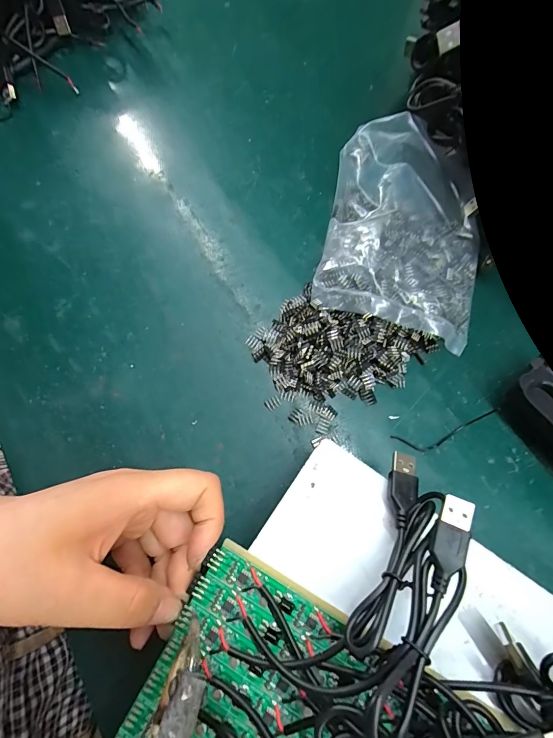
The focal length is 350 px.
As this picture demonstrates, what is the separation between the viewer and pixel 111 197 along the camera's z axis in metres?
0.29

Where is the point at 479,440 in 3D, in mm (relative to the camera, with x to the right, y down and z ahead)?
(136, 48, 236)

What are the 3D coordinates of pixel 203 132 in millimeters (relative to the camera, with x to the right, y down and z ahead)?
(-67, -214, 320)

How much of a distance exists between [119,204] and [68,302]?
0.310ft

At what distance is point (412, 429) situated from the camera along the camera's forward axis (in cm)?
23.7

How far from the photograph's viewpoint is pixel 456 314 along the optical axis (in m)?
0.25

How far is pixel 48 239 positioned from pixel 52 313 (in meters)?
0.07

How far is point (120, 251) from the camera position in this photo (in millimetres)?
272

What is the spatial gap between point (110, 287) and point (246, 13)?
356mm

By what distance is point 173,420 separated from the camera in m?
0.23

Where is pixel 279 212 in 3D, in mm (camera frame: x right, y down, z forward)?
(2, -131, 295)

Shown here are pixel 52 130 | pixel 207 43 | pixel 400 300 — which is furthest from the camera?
pixel 207 43

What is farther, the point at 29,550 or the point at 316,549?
the point at 316,549

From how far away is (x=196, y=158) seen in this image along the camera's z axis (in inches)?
12.25

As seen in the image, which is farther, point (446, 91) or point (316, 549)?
point (446, 91)

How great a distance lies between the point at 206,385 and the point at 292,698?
16.9 cm

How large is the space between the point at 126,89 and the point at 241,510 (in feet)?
1.30

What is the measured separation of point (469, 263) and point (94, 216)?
11.55 inches

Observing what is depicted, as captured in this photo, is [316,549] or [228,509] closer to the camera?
[316,549]

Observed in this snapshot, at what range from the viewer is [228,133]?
0.32 meters

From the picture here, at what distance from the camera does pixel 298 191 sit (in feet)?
0.99

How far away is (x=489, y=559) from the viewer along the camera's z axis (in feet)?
0.59

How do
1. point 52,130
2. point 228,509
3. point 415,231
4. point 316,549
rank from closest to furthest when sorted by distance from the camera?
point 316,549 → point 228,509 → point 415,231 → point 52,130
